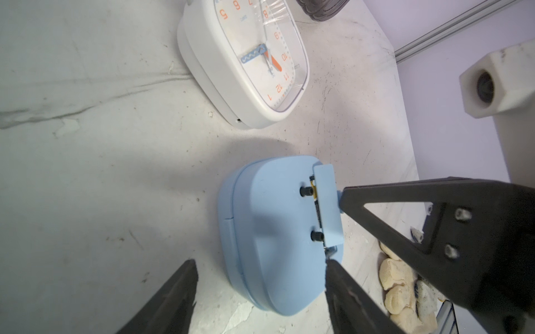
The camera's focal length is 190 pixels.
Still short of the white clock at (245, 58) after the jaws advance 4 centimeters straight ahead?
=> Yes.
Give the horizontal offset in the image from the fingertips to the white clock at (245, 58).
=> Centering the tool tip on the white clock at (245, 58) calls for a sideways translation of 1.1 centimeters to the left.
From the end effector's own viewpoint, up or down to point at the white clock at (245, 58)?
=> The gripper, to aim squarely at the white clock at (245, 58), must move in the image up.
